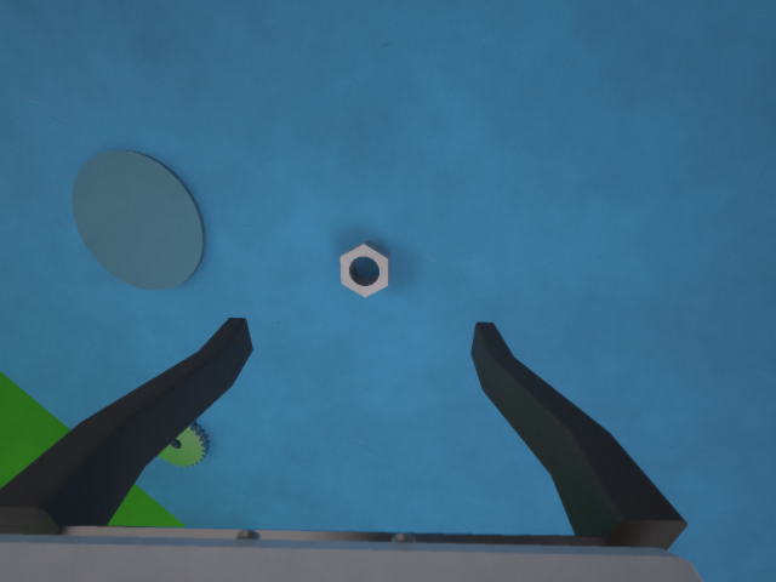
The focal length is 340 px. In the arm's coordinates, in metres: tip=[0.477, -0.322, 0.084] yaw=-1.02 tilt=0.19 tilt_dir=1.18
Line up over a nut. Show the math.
Nut: pixel (361, 281)
Spot straight below the gripper: (382, 287)
Error right in the image: about -0.016 m
Error up in the image: about 0.001 m
Image right, in the arm's axes = (cos(yaw), sin(yaw)) = (cos(-1.02), sin(-1.02)) = (0.523, -0.852)
Image up, in the arm's axes = (-sin(yaw), cos(yaw)) = (0.852, 0.523)
Move = error right * image right + error up * image up = -0.016 * (0.523, -0.852) + 0.001 * (0.852, 0.523) = (-0.008, 0.014) m
Goal = tip + move = (0.477, -0.322) + (-0.008, 0.014) = (0.469, -0.308) m
Length of the move = sqrt((-0.008)^2 + 0.014^2) = 0.016 m
Lined up before the move (within 0.02 m)? 0.016 < 0.02, so yes
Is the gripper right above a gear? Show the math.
Gear: pixel (187, 448)
Spot straight below the gripper: (382, 287)
Error right in the image: about -0.184 m
Error up in the image: about -0.171 m
Image right, in the arm's axes = (cos(yaw), sin(yaw)) = (cos(-1.02), sin(-1.02)) = (0.523, -0.852)
Image up, in the arm's axes = (-sin(yaw), cos(yaw)) = (0.852, 0.523)
Move = error right * image right + error up * image up = -0.184 * (0.523, -0.852) + (-0.171) * (0.852, 0.523) = (-0.242, 0.067) m
Goal = tip + move = (0.477, -0.322) + (-0.242, 0.067) = (0.235, -0.255) m
Length of the move = sqrt((-0.242)^2 + 0.067^2) = 0.251 m
Lined up (within 0.02 m)? 0.251 >= 0.02, so no
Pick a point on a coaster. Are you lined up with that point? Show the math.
Coaster: pixel (138, 220)
Spot straight below the gripper: (382, 287)
Error right in the image: about -0.182 m
Error up in the image: about 0.038 m
Image right, in the arm's axes = (cos(yaw), sin(yaw)) = (cos(-1.02), sin(-1.02)) = (0.523, -0.852)
Image up, in the arm's axes = (-sin(yaw), cos(yaw)) = (0.852, 0.523)
Move = error right * image right + error up * image up = -0.182 * (0.523, -0.852) + 0.038 * (0.852, 0.523) = (-0.063, 0.175) m
Goal = tip + move = (0.477, -0.322) + (-0.063, 0.175) = (0.414, -0.147) m
Length of the move = sqrt((-0.063)^2 + 0.175^2) = 0.186 m
Lined up (within 0.02 m)? 0.186 >= 0.02, so no
